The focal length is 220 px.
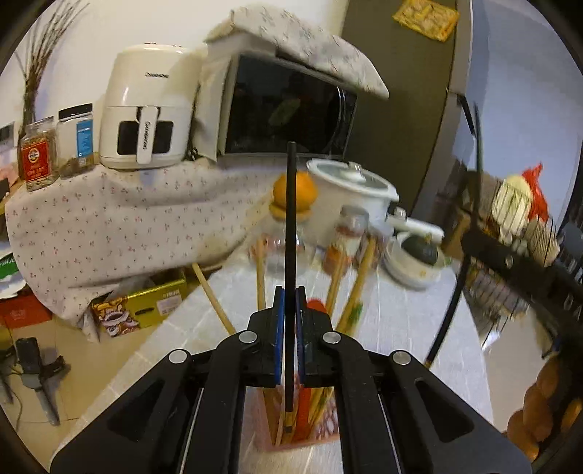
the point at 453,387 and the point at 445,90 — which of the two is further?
the point at 445,90

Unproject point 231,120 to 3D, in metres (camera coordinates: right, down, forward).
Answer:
(-0.129, -0.254, 0.422)

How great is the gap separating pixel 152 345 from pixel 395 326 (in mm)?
412

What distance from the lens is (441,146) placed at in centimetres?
60.4

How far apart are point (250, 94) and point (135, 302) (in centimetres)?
55.7

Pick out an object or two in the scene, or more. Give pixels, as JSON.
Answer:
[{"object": "black chopstick", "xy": [290, 233]}, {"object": "pink utensil holder", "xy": [321, 434]}]

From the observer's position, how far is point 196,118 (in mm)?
474

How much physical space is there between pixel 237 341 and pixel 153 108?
1.412ft

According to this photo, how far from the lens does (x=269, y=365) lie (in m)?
0.069

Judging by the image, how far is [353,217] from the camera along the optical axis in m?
0.401

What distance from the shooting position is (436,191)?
2.180 feet

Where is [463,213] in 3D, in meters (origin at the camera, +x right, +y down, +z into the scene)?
(1.128, -0.163, 1.150)

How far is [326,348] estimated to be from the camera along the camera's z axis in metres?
0.076

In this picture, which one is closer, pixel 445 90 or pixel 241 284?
pixel 241 284

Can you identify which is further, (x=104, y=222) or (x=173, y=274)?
(x=173, y=274)

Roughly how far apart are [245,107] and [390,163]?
0.591 metres

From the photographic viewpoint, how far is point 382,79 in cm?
67.3

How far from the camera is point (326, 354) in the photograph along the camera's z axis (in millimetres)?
75
